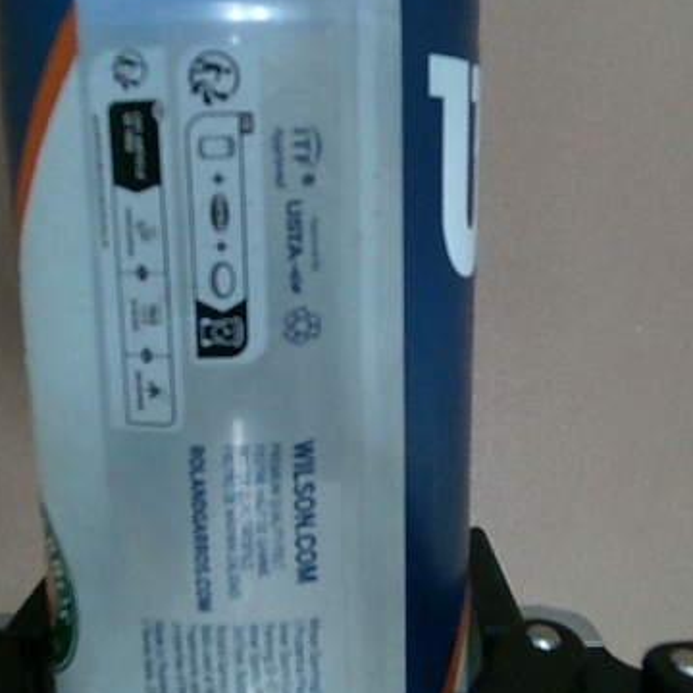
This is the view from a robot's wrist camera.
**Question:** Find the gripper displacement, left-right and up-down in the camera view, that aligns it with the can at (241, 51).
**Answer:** 0 mm to the left, 96 mm up.

